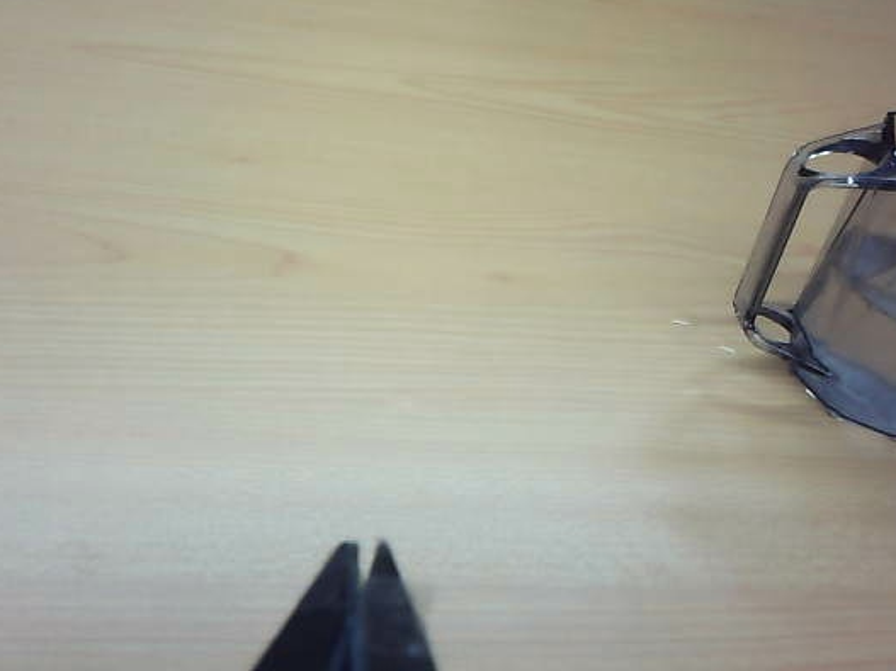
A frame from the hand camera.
- need to line the fingers up with the mug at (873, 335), which way, left or right?
- For the mug, it's right.
- If the hand keeps moving straight where it points, how far until the fingertips are level with the mug? Answer in metres.
- Around 0.164 metres forward.
